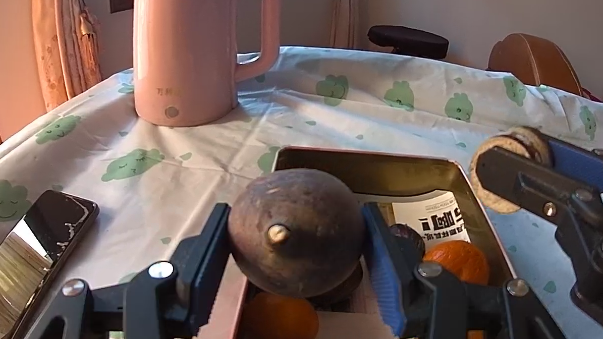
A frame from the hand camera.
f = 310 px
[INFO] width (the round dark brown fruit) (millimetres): 45
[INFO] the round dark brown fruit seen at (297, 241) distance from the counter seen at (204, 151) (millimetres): 242
